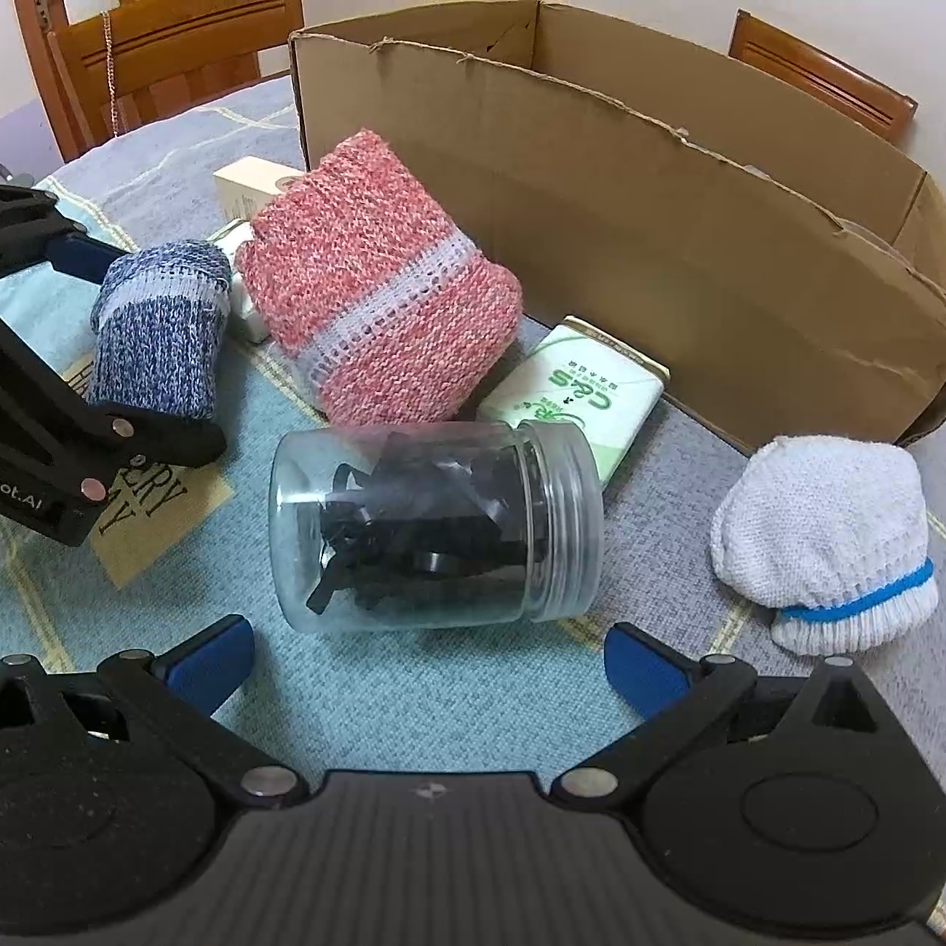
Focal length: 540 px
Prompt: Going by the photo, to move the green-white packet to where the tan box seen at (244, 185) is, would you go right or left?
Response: left

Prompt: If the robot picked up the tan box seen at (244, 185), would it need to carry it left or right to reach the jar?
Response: right

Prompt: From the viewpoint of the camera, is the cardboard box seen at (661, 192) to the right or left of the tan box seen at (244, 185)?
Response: right

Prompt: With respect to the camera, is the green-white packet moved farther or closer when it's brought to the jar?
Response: closer

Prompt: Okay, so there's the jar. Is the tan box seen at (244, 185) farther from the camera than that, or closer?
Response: farther

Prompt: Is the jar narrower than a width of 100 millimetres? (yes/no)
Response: Yes.

